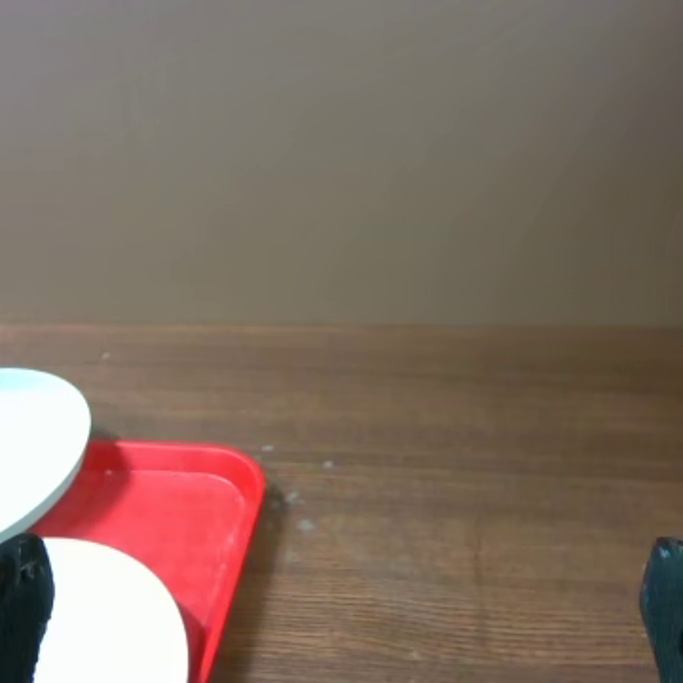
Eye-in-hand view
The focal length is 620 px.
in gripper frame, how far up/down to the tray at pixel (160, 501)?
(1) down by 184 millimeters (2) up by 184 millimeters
(1)
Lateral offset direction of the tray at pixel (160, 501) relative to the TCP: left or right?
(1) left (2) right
(1)
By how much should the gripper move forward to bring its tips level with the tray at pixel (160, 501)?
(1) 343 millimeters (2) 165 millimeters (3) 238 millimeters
(3)
